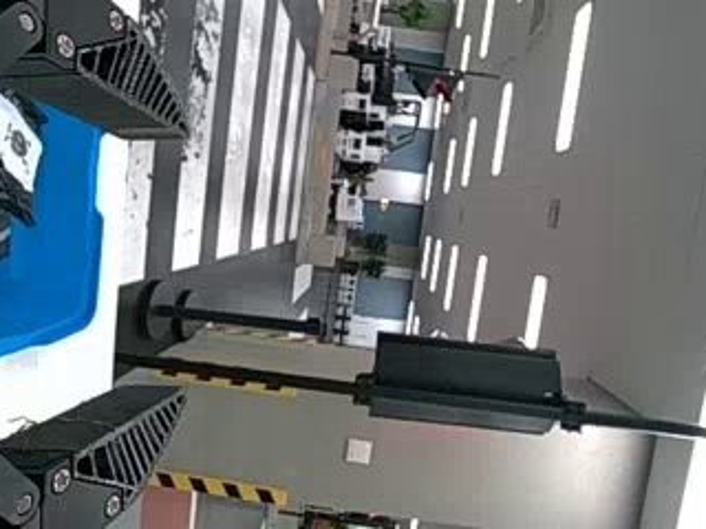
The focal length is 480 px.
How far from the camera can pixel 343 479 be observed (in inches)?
102.22

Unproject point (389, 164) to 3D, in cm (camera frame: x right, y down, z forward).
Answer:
(91.6, -251.9, 1195.3)

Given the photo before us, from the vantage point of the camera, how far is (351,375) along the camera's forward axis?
2.729 m

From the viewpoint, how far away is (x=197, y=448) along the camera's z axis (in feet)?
8.617

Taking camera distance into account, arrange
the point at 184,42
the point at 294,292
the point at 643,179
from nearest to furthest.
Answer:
the point at 184,42 → the point at 643,179 → the point at 294,292

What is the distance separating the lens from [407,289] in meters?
11.972

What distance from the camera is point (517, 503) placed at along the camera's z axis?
2555 millimetres

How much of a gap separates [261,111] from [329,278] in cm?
694.9

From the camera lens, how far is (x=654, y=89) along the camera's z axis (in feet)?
9.833

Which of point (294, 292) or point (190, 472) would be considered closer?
point (190, 472)

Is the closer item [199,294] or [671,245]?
[671,245]

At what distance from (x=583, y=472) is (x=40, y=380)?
8.869 ft

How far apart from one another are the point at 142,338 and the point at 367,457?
1.335m

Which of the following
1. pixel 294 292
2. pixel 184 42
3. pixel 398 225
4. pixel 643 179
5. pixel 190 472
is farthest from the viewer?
pixel 398 225

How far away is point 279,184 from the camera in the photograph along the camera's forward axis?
17.000 feet

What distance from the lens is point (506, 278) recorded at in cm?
555.2

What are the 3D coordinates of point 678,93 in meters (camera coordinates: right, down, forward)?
(1.889, -0.995, 2.721)

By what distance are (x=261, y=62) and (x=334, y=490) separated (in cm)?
319.2

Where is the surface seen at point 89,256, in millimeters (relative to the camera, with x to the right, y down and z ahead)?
(-271, -8, 491)

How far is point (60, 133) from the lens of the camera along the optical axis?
1.555 feet

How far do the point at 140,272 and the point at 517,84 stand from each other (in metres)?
5.627

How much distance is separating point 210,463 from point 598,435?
2091 mm

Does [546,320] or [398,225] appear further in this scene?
[398,225]
